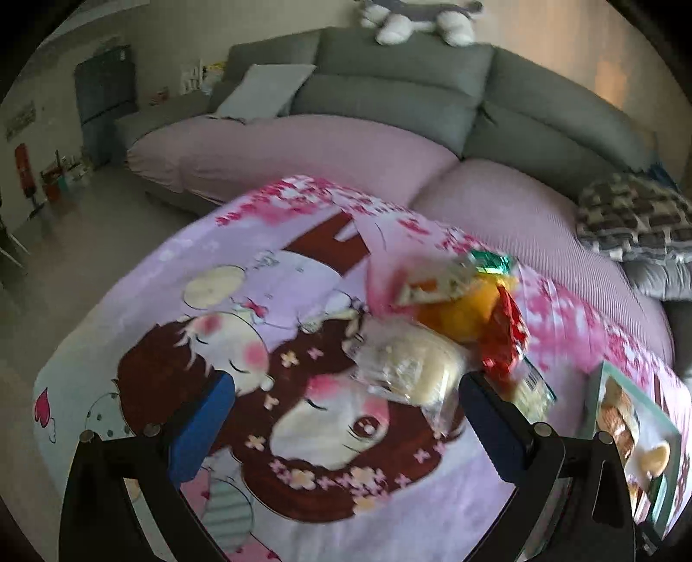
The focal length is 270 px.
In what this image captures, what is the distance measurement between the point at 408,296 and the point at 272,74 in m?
1.268

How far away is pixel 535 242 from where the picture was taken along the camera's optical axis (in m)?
0.365

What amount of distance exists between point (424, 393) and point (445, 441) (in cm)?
5.4

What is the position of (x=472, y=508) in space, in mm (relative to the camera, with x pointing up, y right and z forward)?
(-160, 97, 136)

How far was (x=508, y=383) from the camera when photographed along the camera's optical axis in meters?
0.183

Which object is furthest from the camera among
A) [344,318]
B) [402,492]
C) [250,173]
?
[250,173]

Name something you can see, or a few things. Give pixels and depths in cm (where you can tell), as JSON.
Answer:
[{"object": "pale pink cover", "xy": [302, 146], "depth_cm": 60.0}, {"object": "pink cartoon-print cloth", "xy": [268, 328], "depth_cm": 22.7}, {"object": "wall", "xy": [610, 82]}]

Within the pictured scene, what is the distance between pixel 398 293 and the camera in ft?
0.873

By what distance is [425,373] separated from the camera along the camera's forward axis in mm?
169

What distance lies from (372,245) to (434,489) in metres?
0.260

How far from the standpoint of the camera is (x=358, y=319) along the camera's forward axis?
242 millimetres

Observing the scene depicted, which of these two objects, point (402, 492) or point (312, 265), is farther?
point (312, 265)

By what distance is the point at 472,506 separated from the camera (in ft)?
0.450

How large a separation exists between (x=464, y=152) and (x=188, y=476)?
1016 millimetres

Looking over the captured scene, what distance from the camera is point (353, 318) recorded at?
0.242 metres

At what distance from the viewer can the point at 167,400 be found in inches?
6.76

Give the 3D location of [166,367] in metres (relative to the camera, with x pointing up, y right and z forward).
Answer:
(-0.061, -0.158, 0.190)

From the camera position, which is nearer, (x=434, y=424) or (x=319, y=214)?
(x=434, y=424)
